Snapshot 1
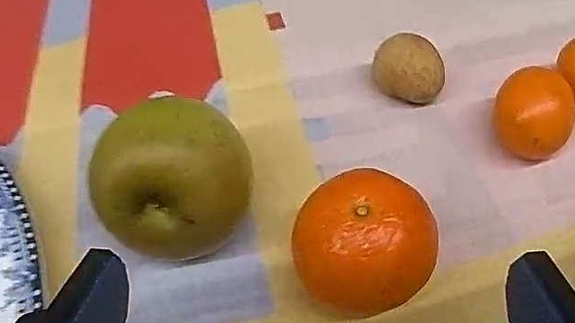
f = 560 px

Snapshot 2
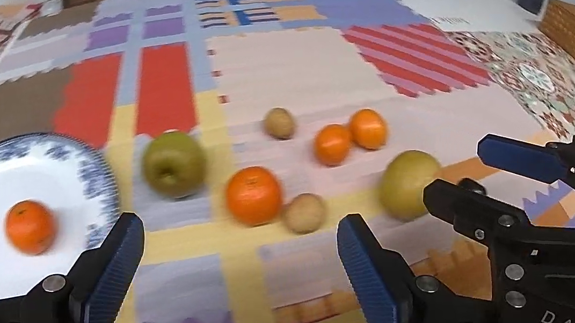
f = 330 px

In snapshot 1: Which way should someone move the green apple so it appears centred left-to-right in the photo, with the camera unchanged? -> right
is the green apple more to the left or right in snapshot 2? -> left
